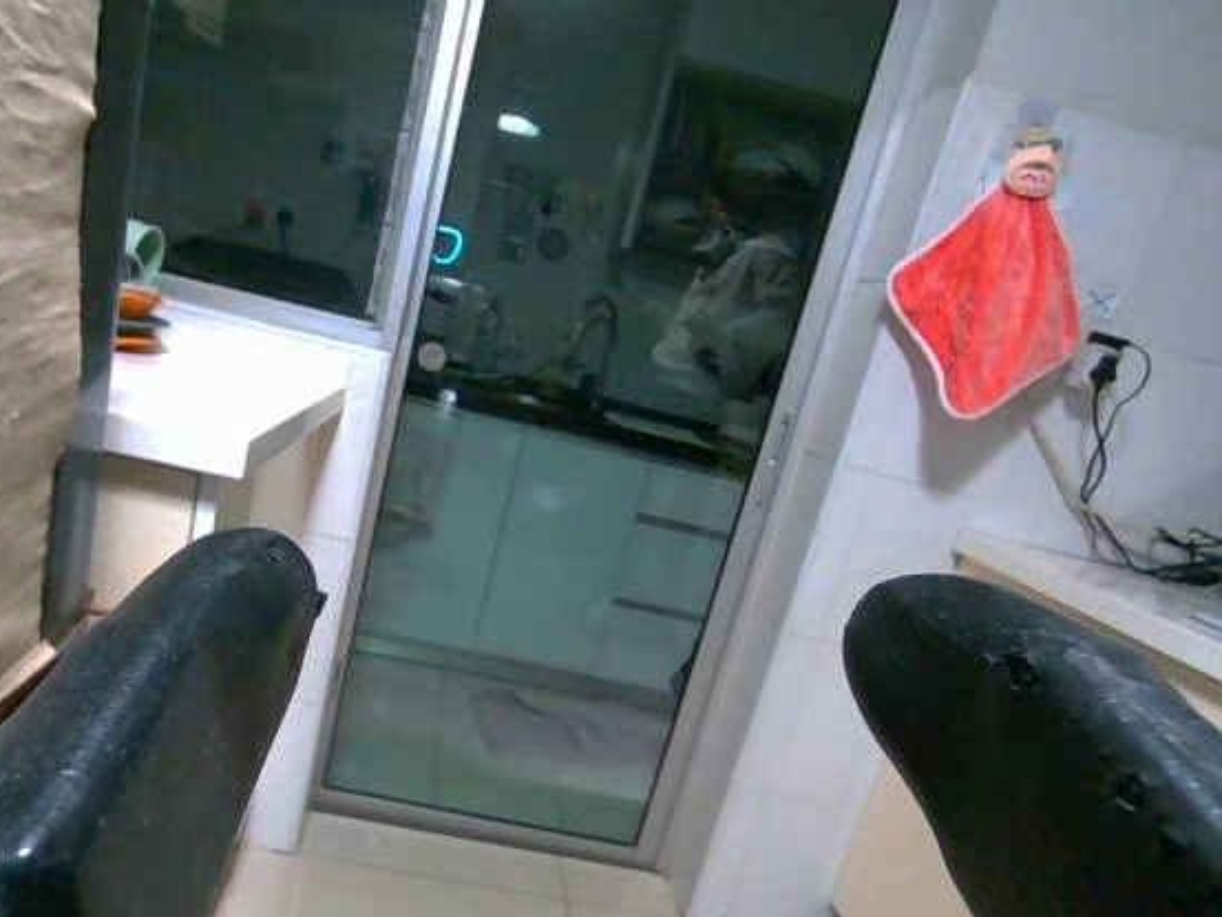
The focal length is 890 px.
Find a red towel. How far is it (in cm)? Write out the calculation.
Position in the image: (997, 299)
Opposite edges: (953, 227), (1075, 346)
Apparent size = sqrt((1075 - 953)^2 + (346 - 227)^2) = 170 px
Physical size ≈ 21.5 cm
Distance = focal length * physical size / apparent size = 890 * 21.5 / 170 = 112.6 cm
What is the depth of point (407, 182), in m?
1.175
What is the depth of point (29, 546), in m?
0.480
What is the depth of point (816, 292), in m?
1.264
